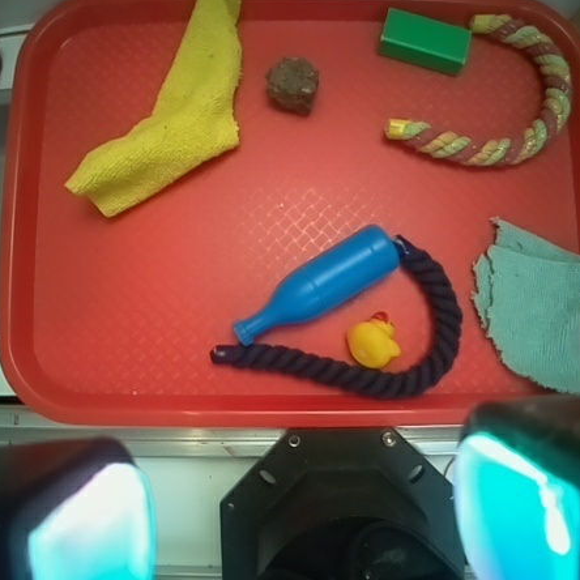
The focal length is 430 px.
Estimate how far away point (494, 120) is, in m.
0.302
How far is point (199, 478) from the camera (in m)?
0.283
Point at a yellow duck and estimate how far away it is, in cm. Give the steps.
Location: (371, 344)
Endpoints: (362, 322), (386, 366)
Span in pixels = sqrt((386 - 362)**2 + (366 - 322)**2) = 50 px
True span ~ 3.2 cm
Distance = focal length * true span / span in pixels = 430 * 3.2 / 50 = 27.5 cm
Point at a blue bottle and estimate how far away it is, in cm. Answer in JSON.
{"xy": [328, 280], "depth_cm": 26.4}
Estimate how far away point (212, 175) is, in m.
0.294
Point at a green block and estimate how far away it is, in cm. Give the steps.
Location: (426, 39)
Endpoints: (383, 30), (468, 55)
Span in pixels = sqrt((468 - 383)**2 + (55 - 30)**2) = 89 px
True span ~ 6.2 cm
Distance = focal length * true span / span in pixels = 430 * 6.2 / 89 = 30.0 cm
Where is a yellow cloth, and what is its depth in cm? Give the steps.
Location: (170, 118)
Endpoints: (114, 216), (239, 39)
Span in pixels = sqrt((239 - 114)**2 + (216 - 39)**2) = 217 px
True span ~ 14.8 cm
Distance = focal length * true span / span in pixels = 430 * 14.8 / 217 = 29.3 cm
